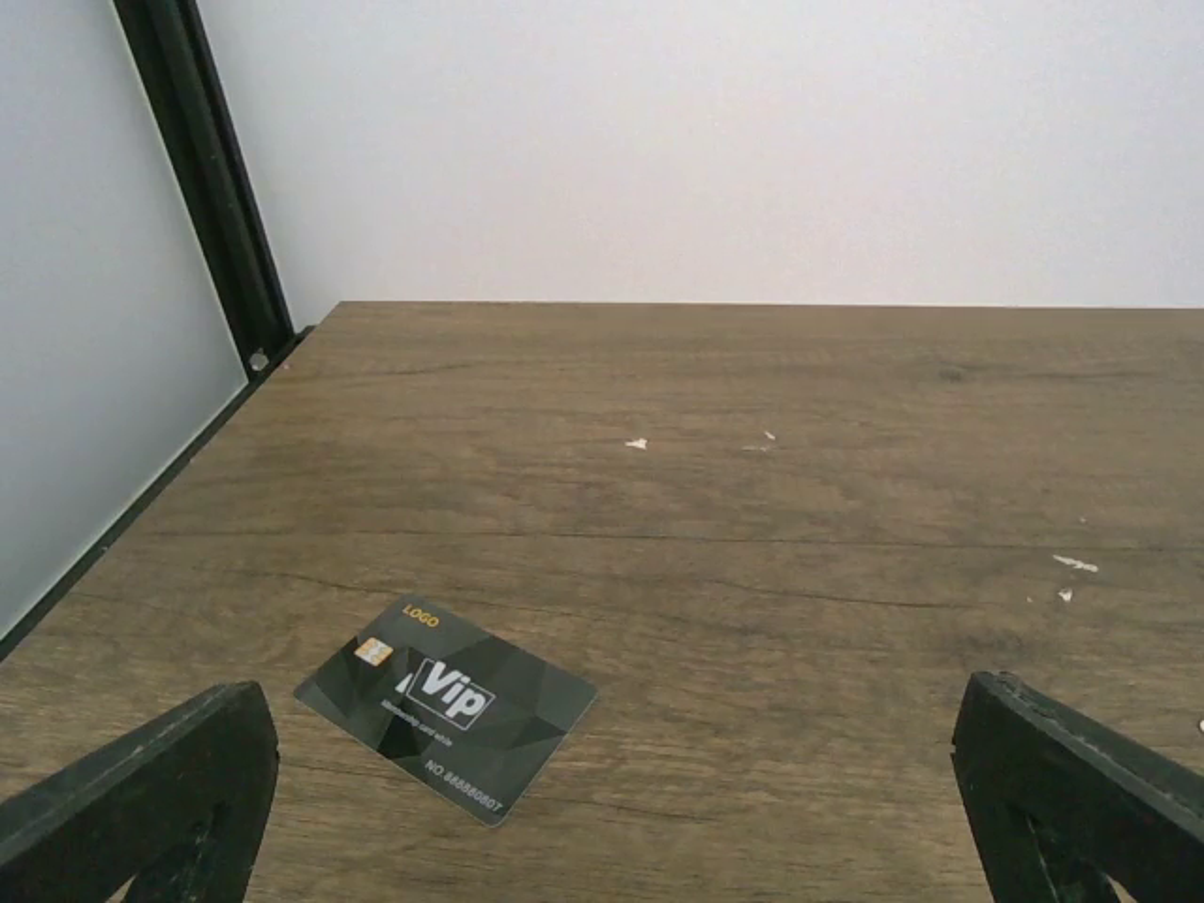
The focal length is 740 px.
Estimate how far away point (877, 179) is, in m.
0.43
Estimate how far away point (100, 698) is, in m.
0.24
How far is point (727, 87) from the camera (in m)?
0.40
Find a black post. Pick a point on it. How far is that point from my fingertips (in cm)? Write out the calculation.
Where the fingertips would meet: at (614, 726), depth ≈ 9.5 cm
Black post: at (209, 179), depth ≈ 43.2 cm
Forward = object depth - fingertip depth = 43.2 - 9.5 = 33.7 cm
Right of the fingertips ≈ -23.7 cm
Down from the fingertips ≈ -19.9 cm
Distance = √(forward² + right² + down²) = √(33.7² + (-23.7)² + (-19.9)²) = 45.8 cm
